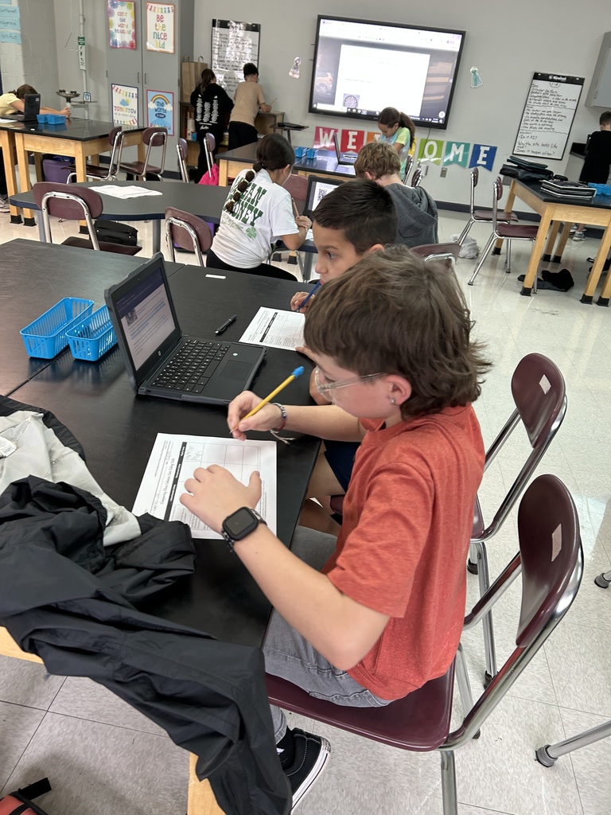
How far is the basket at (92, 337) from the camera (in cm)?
146.0
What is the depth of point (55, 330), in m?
1.412
